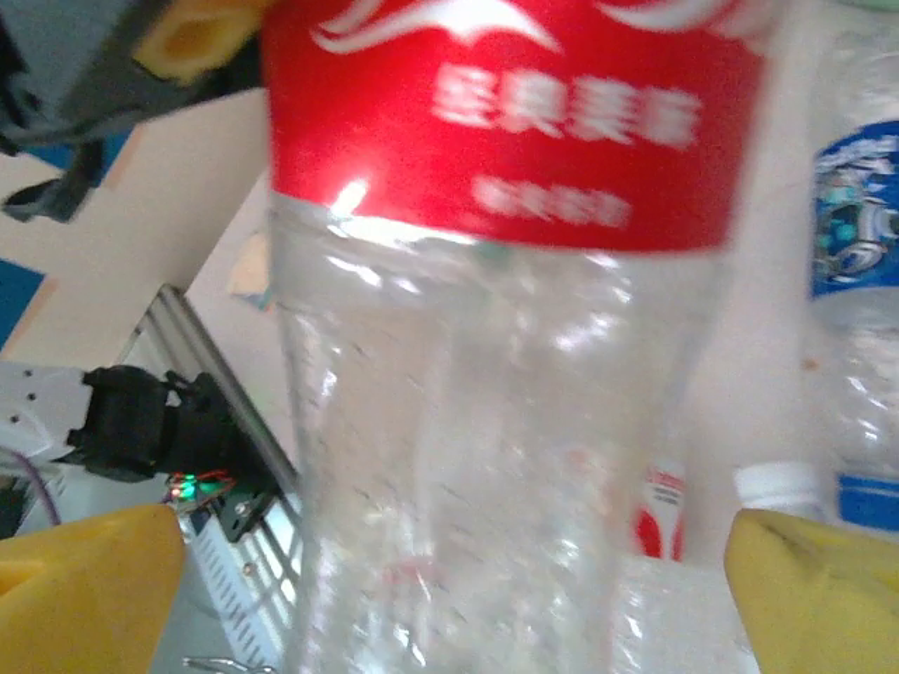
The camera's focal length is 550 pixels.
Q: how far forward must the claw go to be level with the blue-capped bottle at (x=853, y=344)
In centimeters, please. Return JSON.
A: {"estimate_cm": 13.7}
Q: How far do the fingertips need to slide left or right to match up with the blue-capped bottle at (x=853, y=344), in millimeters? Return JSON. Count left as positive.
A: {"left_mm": -168}
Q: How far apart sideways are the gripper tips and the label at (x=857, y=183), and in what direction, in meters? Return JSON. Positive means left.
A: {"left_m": -0.177}
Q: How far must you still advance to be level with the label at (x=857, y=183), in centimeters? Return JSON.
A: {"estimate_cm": 17.7}
